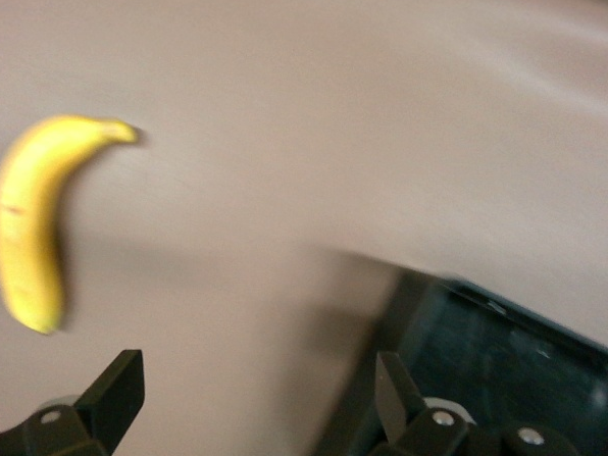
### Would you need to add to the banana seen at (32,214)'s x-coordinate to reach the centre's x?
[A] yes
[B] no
A

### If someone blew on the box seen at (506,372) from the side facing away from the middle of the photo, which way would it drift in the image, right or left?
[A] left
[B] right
A

